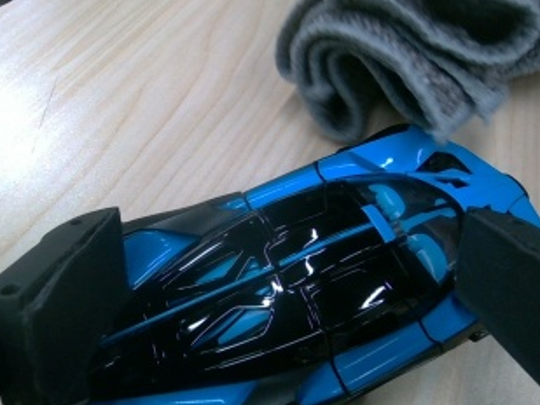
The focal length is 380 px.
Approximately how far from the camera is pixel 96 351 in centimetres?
7.8

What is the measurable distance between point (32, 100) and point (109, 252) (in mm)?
130

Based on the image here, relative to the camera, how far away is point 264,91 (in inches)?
6.88

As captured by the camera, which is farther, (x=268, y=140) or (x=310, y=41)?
(x=268, y=140)

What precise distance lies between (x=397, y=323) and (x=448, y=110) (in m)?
0.067

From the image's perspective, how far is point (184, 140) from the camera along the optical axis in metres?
0.157

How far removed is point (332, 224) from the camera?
0.338 ft

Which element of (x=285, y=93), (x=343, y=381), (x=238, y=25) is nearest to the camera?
(x=343, y=381)

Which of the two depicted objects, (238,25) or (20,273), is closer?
(20,273)

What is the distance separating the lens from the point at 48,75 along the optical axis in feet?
0.581

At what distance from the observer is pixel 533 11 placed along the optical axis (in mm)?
114

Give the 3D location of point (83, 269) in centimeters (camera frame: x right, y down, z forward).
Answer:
(-3.5, 1.2, 6.9)

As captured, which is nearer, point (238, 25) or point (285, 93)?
point (285, 93)

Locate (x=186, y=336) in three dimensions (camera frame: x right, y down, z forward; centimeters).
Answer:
(-2.0, 3.1, 8.8)

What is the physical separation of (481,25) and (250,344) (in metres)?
0.117

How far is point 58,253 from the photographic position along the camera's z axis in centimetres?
6.6

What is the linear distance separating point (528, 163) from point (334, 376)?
12.5cm

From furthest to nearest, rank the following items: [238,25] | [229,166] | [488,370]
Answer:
1. [238,25]
2. [229,166]
3. [488,370]

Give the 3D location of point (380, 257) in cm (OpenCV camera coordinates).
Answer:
(2.8, 1.4, 9.9)

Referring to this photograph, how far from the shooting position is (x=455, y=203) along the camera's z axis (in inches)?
4.49

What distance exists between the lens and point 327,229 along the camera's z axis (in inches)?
4.01

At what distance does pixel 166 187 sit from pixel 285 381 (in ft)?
0.279
